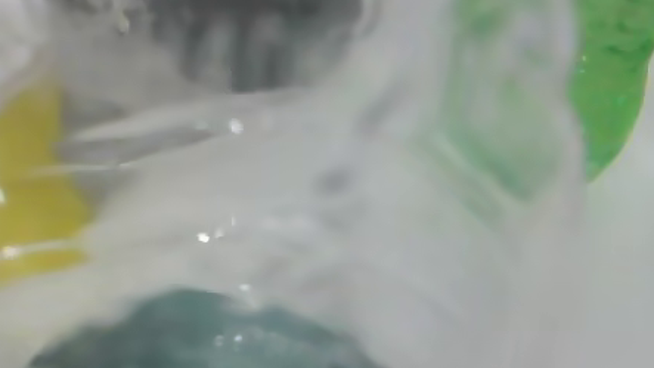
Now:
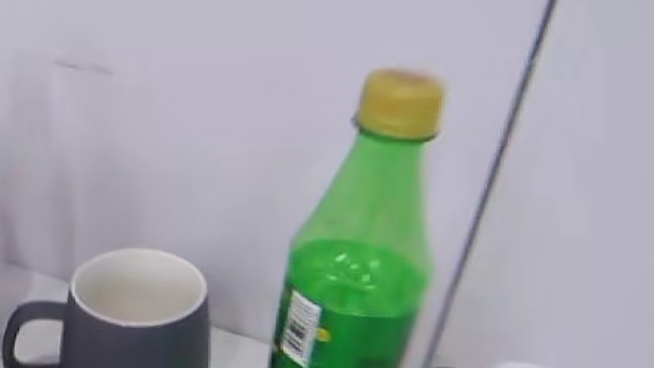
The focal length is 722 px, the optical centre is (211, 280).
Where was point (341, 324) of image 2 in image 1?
out of view
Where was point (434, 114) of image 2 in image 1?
out of view
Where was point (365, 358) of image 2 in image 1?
out of view
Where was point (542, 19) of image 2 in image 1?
out of view
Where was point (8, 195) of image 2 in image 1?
out of view
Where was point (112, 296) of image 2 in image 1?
out of view
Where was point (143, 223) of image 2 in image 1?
out of view
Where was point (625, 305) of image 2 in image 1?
out of view
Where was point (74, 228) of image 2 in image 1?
out of view
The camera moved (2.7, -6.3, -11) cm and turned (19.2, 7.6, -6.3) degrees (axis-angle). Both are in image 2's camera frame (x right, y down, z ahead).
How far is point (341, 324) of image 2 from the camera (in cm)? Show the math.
Match in image 1: out of view, so can't triangulate
Estimated depth: about 28.7 cm
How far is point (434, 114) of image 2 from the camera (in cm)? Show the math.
Match in image 1: out of view, so can't triangulate
Estimated depth: about 27.4 cm
